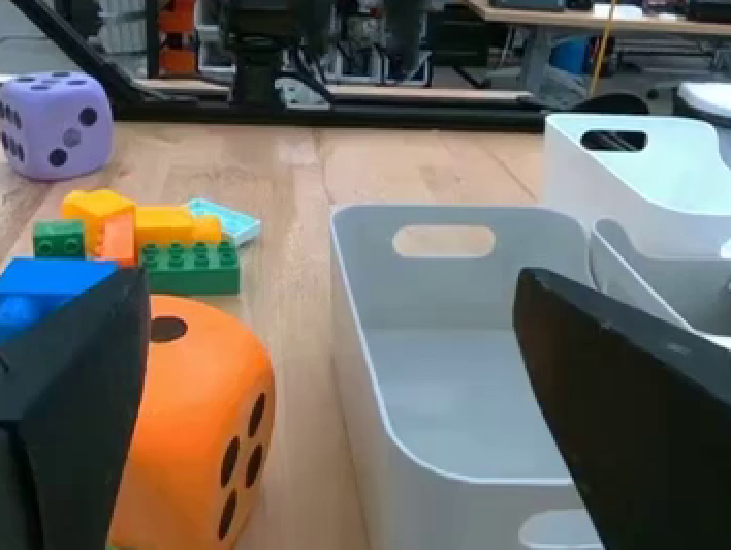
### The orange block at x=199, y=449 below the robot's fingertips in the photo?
Yes.

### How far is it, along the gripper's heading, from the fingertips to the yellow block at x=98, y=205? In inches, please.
12.5 inches or so.

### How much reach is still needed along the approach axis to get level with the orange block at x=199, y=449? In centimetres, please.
The orange block at x=199, y=449: 7.5 centimetres.

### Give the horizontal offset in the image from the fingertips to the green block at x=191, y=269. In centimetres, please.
My estimate is 6.3 centimetres left.

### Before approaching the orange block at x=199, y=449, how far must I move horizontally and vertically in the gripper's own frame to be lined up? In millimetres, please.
Move 35 millimetres left and 100 millimetres down.

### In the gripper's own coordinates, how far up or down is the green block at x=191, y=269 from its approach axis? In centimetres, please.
The up/down move of the end effector in its own frame that lines it up with the green block at x=191, y=269 is 14.2 centimetres down.

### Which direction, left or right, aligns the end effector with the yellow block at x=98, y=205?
From what I can see, left.

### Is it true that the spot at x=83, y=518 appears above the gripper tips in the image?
No.

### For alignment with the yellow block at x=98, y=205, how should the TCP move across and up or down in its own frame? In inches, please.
The gripper should go 5.1 inches left and 4.6 inches down.

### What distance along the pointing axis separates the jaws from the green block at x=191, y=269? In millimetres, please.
Approx. 276 millimetres.

